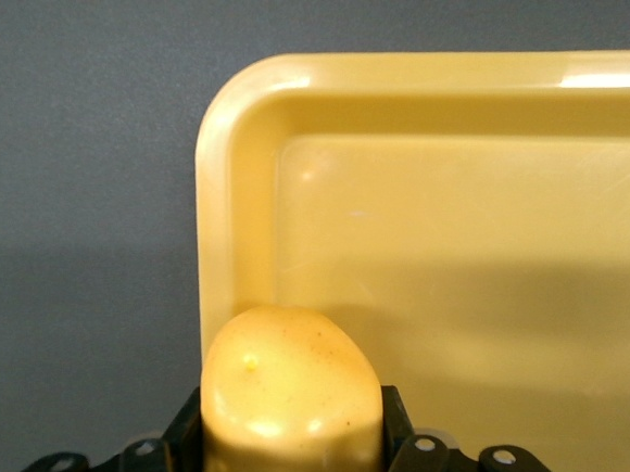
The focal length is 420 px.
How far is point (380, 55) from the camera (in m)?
0.144
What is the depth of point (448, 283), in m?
0.181
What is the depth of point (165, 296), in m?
0.199
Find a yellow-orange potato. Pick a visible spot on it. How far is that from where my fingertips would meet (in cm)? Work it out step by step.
Where the fingertips would meet: at (297, 424), depth ≈ 16.4 cm
Yellow-orange potato: at (290, 417), depth ≈ 11.8 cm
Forward = object depth − fingertip depth = 11.8 − 16.4 = -4.6 cm
Right of the fingertips ≈ 0.1 cm
Down from the fingertips ≈ -1.9 cm
Straight-line distance = √(forward² + right² + down²) = √((-4.6)² + 0.1² + (-1.9)²) = 5.0 cm
